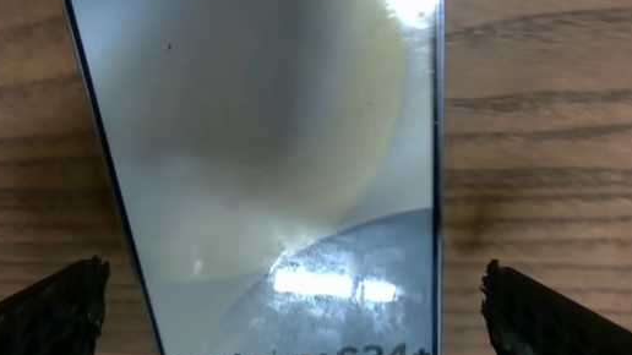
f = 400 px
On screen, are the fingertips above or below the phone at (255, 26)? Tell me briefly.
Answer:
In the image, the fingertips are below the phone at (255, 26).
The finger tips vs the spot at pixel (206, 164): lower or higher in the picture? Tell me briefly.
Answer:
The finger tips are lower in the picture.
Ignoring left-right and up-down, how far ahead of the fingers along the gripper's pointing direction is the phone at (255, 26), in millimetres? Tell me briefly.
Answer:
Something like 14mm.
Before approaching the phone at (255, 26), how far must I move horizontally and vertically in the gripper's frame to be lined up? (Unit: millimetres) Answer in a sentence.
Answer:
You'd move 8mm to the left and 58mm up.
